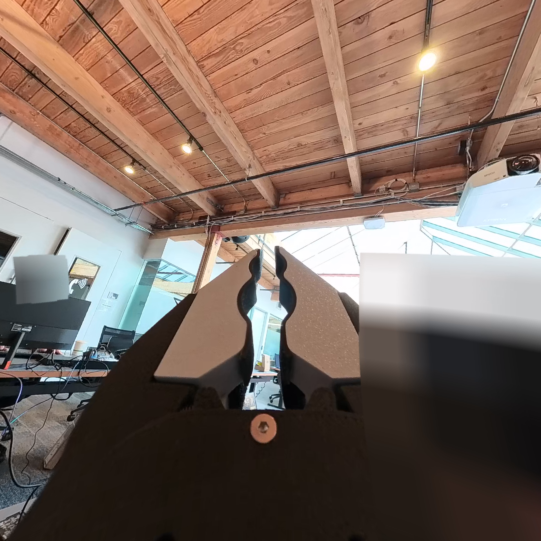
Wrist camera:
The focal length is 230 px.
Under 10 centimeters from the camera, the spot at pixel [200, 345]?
Yes.
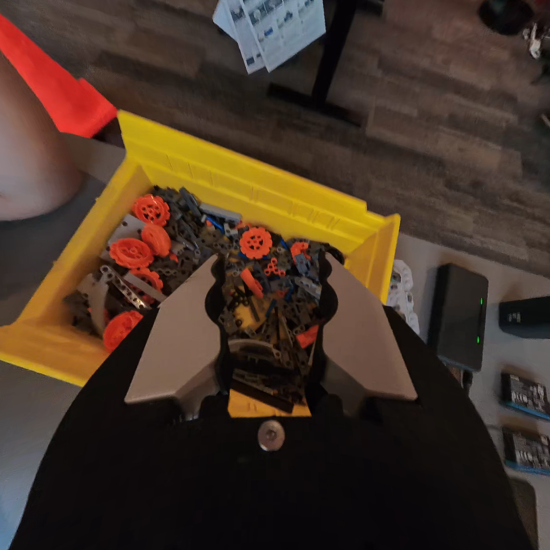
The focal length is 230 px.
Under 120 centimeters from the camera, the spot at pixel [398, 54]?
No.
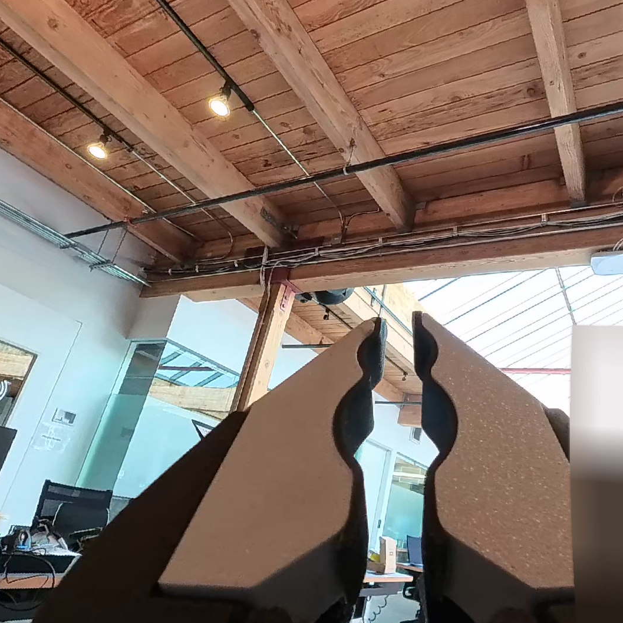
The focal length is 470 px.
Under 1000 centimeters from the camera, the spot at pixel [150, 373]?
Yes.
